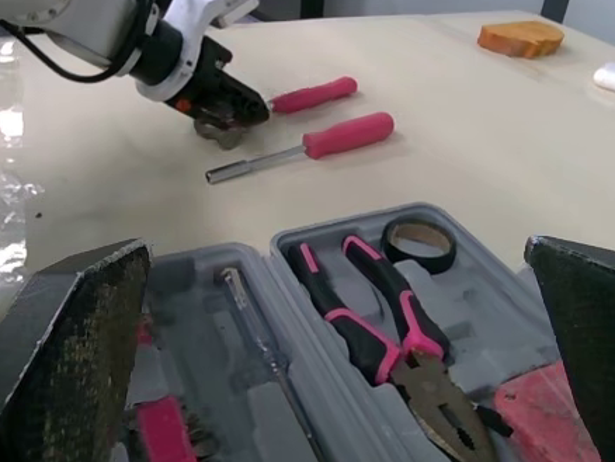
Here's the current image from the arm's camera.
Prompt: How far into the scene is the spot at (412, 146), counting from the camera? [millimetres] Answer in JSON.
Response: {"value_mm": 457}

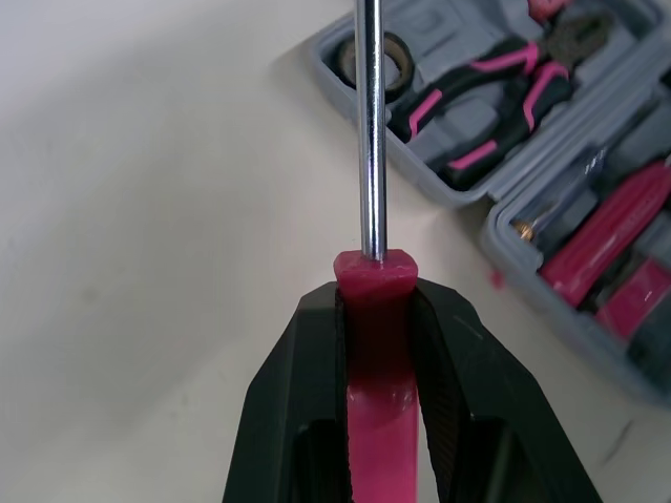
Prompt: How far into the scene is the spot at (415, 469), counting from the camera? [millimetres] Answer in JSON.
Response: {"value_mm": 101}

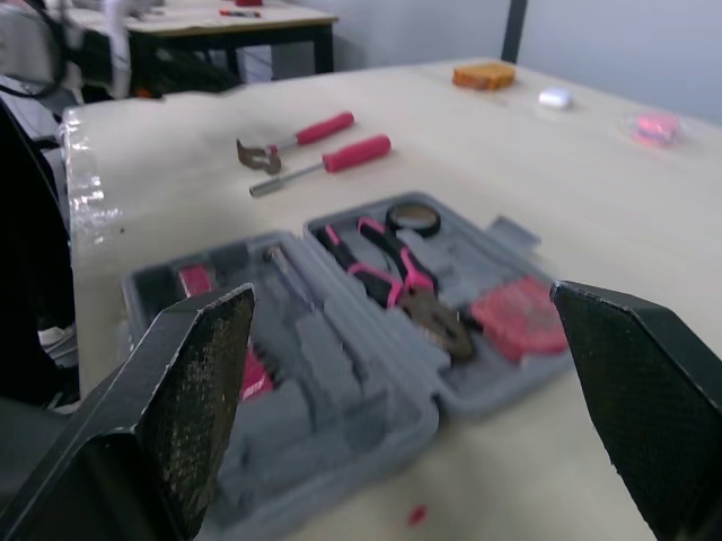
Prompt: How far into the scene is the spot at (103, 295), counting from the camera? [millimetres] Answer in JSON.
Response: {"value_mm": 307}

